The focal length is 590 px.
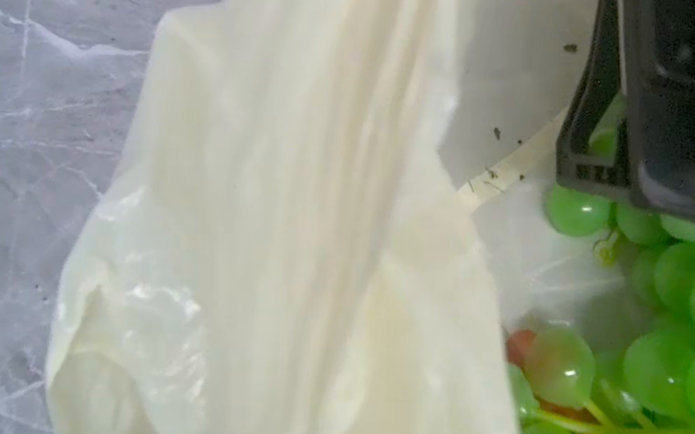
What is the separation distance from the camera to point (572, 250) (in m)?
0.172

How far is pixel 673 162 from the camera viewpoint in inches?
3.54

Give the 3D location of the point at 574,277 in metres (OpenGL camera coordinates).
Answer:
(0.069, -0.017, -0.170)

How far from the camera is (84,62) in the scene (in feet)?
0.753

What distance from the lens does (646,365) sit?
132 millimetres

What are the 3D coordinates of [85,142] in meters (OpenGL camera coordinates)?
(-0.084, 0.024, -0.216)

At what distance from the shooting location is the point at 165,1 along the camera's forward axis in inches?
9.40

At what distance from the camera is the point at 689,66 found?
9.0 centimetres

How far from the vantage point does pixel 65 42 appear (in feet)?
0.767

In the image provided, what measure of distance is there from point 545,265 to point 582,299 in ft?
0.048

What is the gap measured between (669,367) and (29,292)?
0.180m

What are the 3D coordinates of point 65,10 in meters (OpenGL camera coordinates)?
(-0.102, 0.072, -0.240)

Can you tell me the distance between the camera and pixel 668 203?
0.089 meters

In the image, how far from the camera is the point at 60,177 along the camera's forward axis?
8.30 inches
